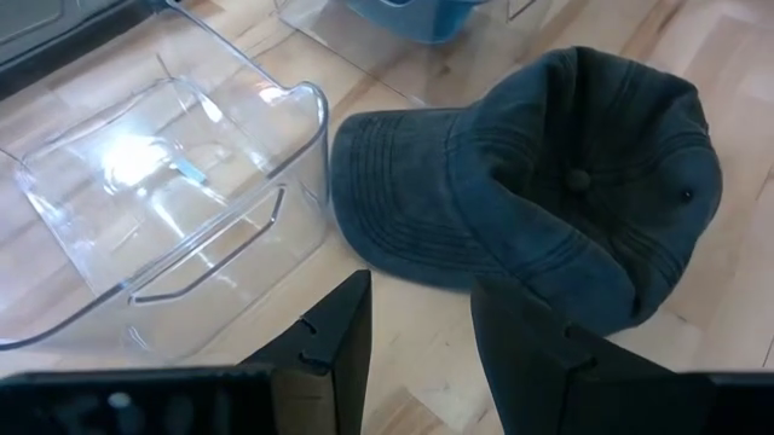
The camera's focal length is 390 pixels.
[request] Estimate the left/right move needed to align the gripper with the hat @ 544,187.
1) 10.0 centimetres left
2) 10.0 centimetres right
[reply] 2
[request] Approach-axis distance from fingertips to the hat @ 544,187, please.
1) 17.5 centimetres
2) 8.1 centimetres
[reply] 1
